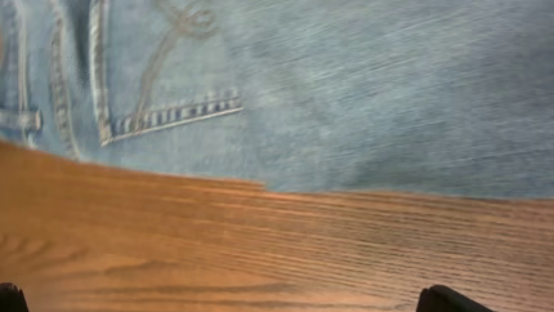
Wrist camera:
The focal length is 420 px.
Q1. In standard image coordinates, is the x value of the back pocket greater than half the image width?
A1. no

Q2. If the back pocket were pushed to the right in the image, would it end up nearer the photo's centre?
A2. yes

